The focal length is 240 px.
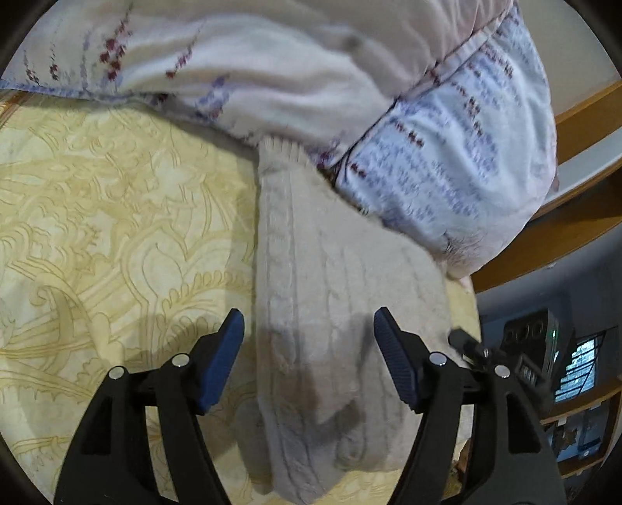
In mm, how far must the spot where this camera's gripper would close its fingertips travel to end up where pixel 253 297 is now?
38

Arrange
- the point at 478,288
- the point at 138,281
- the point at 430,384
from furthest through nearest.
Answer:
the point at 478,288 → the point at 138,281 → the point at 430,384

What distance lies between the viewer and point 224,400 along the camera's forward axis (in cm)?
10.6

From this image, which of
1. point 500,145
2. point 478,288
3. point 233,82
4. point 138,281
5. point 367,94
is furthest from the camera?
point 478,288

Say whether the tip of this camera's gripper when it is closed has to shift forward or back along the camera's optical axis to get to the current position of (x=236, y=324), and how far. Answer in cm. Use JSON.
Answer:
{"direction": "back", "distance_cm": 3.3}

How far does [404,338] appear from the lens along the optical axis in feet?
0.294

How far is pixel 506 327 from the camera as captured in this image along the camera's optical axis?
0.236m

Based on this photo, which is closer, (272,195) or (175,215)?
(175,215)

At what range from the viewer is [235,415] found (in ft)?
0.345

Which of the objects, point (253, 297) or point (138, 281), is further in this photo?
point (253, 297)

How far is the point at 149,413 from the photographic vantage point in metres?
0.077

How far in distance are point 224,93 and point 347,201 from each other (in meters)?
0.156

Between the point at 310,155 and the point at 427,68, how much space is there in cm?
15.1

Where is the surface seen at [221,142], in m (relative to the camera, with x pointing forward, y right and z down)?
(0.168, -0.072, -0.090)

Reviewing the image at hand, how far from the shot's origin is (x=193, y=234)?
13.0cm

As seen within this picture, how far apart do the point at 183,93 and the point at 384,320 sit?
0.192m

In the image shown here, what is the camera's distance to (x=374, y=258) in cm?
16.1

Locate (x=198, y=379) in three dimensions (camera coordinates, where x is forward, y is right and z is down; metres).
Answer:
(0.065, -0.037, 0.042)

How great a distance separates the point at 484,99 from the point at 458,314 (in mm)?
379

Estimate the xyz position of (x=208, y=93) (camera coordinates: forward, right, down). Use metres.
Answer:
(0.125, -0.069, -0.110)

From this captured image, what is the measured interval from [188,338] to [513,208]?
0.401 metres

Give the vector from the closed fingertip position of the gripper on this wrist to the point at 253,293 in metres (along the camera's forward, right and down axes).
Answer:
(0.013, -0.035, -0.010)

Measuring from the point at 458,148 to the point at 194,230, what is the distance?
24.8cm

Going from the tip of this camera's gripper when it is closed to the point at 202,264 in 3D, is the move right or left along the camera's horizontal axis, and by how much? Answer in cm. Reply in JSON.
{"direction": "left", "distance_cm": 6.2}

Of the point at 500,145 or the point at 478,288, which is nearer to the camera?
the point at 500,145

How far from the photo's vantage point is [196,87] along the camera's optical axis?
120 millimetres

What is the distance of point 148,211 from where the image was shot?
113 millimetres
